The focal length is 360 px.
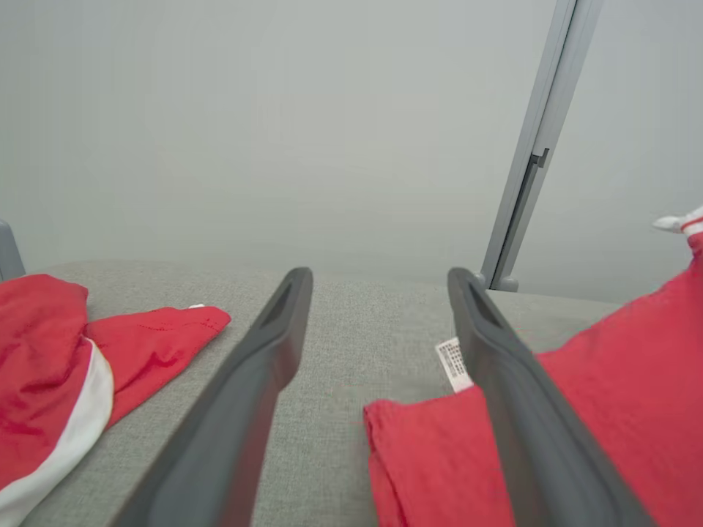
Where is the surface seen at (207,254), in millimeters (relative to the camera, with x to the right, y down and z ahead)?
(-288, -18, 755)

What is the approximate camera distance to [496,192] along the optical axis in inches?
25.07

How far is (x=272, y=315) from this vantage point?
87 millimetres

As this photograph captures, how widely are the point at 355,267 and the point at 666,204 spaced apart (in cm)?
61.8

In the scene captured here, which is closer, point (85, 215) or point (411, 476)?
point (411, 476)

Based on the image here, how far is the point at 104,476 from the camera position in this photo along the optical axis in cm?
20.1

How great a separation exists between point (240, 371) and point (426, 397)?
213mm

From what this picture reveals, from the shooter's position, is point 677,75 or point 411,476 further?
point 677,75

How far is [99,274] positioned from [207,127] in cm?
34.0

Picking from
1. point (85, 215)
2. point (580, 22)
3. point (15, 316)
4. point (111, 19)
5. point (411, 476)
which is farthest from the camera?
point (85, 215)

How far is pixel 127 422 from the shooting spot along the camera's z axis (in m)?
0.231

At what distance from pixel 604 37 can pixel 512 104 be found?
0.171 m

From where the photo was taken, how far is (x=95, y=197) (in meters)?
0.721

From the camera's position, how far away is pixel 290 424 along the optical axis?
23.5 centimetres

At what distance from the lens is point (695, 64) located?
1.643 ft

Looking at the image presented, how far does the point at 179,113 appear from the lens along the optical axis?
0.633 meters

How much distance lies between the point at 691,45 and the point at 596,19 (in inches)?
6.69

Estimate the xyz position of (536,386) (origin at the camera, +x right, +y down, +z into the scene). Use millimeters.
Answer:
(35, 24, 65)

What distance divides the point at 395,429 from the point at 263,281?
239 millimetres

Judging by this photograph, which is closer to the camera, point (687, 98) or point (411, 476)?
point (411, 476)

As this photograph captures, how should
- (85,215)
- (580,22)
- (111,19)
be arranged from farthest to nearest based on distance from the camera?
(85,215) → (111,19) → (580,22)

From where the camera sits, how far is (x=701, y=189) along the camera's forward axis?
1.925 feet

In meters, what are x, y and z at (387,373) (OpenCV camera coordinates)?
(0.028, 0.086, 0.277)
